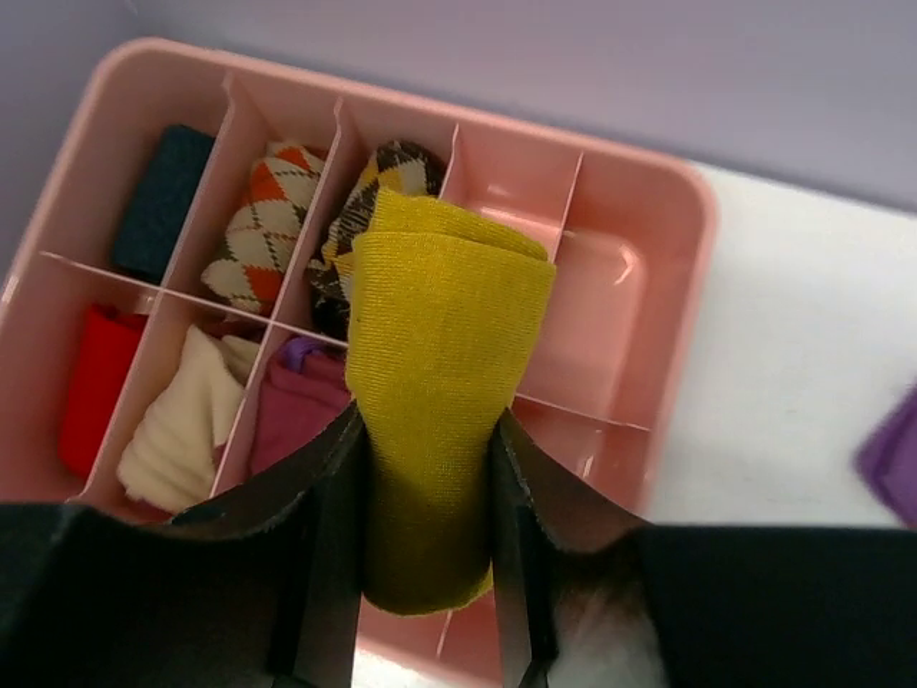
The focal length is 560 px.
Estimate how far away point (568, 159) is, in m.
0.263
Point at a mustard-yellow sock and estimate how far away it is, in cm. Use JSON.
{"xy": [450, 285], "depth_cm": 11.0}
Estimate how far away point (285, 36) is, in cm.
33.4
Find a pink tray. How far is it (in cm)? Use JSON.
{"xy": [622, 215], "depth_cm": 29.5}
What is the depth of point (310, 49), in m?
0.339
